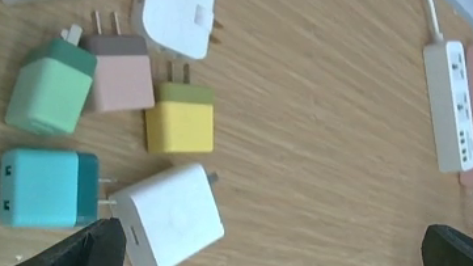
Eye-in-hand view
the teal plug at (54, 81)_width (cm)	4
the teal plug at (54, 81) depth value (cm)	26
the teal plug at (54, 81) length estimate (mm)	61
